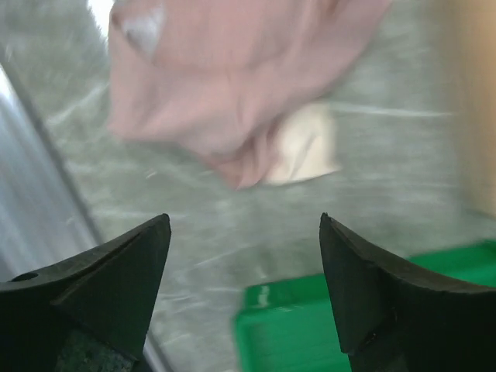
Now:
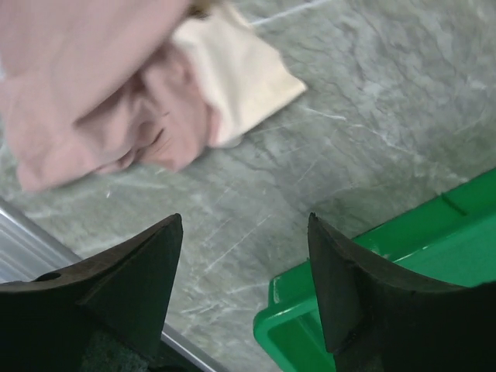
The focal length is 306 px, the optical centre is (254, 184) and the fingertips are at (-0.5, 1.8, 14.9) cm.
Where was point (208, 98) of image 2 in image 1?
[284, 147]
